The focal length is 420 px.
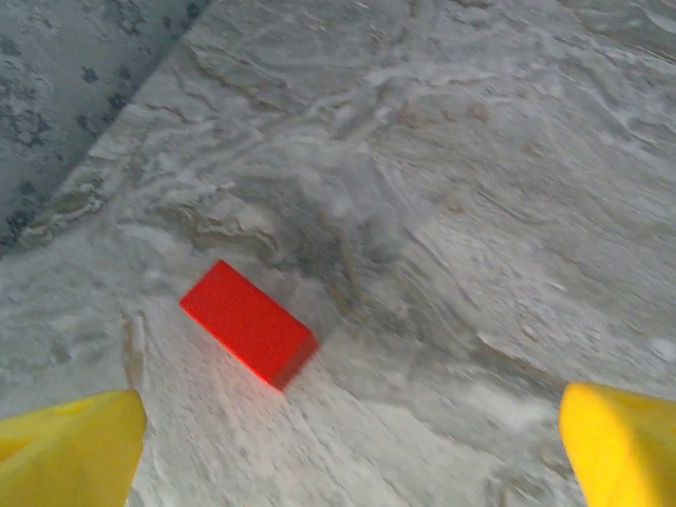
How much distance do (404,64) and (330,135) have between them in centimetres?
8.0

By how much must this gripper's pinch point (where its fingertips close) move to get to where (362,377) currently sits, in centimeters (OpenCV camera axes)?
(0.8, 2.5, 11.0)

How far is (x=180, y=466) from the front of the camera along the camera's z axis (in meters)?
0.193

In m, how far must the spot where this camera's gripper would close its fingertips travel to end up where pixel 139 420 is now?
0.047

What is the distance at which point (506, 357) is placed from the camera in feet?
0.658

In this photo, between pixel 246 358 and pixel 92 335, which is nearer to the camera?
pixel 246 358

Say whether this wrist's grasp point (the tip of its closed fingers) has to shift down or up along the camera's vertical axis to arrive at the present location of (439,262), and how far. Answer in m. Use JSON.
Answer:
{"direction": "up", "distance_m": 0.030}

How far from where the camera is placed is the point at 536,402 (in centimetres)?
19.0

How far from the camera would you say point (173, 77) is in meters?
0.304

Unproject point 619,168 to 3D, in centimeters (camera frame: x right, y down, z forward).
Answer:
(16.1, -5.0, 24.0)

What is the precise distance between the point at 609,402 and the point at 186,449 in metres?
0.184

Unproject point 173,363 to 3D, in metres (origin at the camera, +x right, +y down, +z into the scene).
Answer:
(-0.088, 0.057, 0.214)

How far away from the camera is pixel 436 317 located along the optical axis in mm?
212

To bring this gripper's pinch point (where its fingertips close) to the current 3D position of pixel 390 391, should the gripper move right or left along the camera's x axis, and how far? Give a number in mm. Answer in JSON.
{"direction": "right", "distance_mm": 21}

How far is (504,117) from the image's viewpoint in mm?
264

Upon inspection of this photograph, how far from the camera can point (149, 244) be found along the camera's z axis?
24.6 cm

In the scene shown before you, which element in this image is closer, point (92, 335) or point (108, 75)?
point (92, 335)

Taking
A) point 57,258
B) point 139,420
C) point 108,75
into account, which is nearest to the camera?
point 139,420

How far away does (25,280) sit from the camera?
0.797 feet

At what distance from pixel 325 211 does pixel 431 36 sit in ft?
0.541

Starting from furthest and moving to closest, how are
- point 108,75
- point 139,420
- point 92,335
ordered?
point 108,75 > point 92,335 > point 139,420

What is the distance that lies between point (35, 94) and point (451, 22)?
0.291 metres

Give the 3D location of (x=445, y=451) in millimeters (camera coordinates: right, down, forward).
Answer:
(46, 89, 185)

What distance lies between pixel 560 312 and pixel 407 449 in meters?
0.102

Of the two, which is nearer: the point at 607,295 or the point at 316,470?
the point at 316,470

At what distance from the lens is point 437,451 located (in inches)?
7.31

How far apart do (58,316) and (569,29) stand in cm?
38.3
